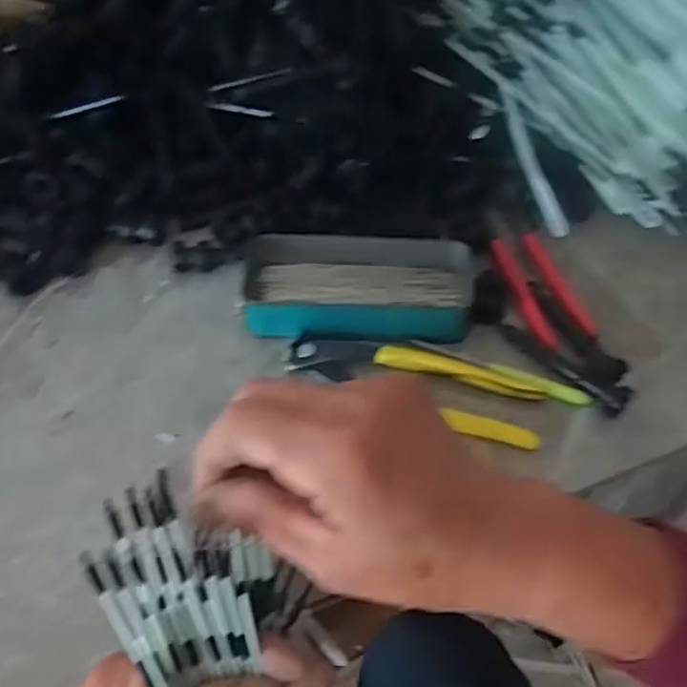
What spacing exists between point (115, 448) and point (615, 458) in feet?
0.997

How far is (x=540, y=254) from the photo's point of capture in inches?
19.49

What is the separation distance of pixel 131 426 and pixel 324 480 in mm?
232

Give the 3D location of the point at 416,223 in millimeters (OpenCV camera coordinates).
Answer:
(55, -91, 511)

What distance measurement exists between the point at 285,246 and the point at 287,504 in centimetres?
25.7

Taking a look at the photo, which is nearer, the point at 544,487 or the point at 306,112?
the point at 544,487

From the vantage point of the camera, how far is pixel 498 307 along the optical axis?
1.531ft

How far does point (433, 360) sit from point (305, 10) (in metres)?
0.311

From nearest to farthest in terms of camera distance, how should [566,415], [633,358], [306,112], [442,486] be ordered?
[442,486], [566,415], [633,358], [306,112]

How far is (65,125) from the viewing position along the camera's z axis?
505 millimetres

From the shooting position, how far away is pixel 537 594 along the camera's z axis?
0.232 metres

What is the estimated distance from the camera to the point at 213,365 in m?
0.445

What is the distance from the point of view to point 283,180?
20.29 inches

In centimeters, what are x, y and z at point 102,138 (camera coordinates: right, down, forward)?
(-18.1, -15.4, 50.8)

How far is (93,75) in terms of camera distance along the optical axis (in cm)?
53.9

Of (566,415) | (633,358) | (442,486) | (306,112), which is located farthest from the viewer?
(306,112)

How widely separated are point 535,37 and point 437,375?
1.038 feet

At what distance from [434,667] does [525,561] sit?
0.300m

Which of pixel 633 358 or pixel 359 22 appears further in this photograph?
pixel 359 22

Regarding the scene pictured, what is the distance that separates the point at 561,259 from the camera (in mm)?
496

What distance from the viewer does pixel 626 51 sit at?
0.526 m

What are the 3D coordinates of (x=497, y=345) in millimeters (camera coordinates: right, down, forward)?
(103, 2, 453)

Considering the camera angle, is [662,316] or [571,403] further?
[662,316]
